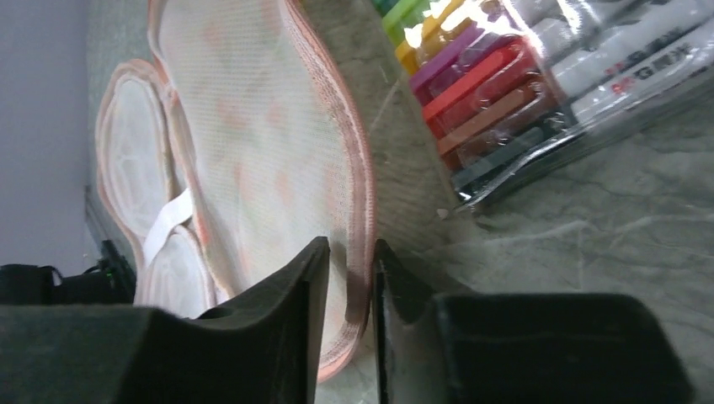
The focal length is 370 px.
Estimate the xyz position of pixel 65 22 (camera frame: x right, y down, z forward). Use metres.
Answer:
(-0.479, -0.286, 0.580)

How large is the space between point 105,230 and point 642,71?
0.70 meters

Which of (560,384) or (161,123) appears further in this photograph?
(161,123)

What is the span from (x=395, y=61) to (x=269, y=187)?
10.9 centimetres

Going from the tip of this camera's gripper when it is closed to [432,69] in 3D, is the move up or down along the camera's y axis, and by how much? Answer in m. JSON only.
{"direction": "up", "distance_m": 0.062}

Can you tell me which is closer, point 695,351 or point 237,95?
point 695,351

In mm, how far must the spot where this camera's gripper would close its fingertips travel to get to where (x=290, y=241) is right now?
64

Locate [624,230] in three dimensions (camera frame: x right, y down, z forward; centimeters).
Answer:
(6.9, 0.8, 9.6)

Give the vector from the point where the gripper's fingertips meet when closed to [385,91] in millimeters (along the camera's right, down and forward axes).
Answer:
(15, -64, 1)

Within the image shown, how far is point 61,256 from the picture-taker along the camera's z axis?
0.69m

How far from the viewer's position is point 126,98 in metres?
0.34

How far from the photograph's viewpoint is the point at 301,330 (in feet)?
0.30

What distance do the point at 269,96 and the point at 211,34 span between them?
78mm

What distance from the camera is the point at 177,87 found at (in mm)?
279

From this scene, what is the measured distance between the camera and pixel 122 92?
341mm

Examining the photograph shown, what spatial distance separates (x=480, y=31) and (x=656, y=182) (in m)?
0.06

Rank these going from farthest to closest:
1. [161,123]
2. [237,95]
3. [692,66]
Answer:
1. [161,123]
2. [237,95]
3. [692,66]

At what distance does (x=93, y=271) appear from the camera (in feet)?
1.76

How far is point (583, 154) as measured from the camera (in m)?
0.10

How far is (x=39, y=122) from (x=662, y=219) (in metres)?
0.81

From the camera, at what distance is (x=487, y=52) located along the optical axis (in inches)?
4.22

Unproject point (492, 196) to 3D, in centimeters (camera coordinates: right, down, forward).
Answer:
(4.3, -0.1, 12.1)

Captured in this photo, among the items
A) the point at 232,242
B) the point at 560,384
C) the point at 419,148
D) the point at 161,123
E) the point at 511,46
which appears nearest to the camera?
the point at 560,384

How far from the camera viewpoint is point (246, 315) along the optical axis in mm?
70

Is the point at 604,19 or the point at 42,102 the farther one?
the point at 42,102

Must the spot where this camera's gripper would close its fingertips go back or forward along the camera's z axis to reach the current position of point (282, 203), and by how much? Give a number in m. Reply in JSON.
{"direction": "forward", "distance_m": 0.057}

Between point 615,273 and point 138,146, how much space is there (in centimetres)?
37.3
